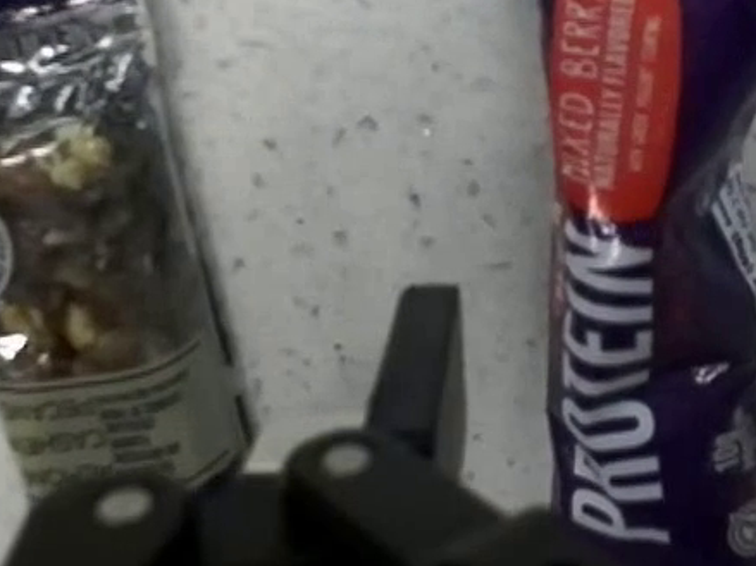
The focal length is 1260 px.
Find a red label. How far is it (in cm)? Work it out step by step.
Location: (617, 7)
Opposite edges: (550, 86), (679, 86)
Size in pixels = 679 − 550 = 129 px
True size ≈ 1.8 cm
Distance = focal length × true size ÷ size in pixels = 1260 × 1.8 ÷ 129 = 17.6 cm
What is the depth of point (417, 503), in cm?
10.4
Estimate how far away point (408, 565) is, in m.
0.096
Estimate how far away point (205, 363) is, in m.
0.201
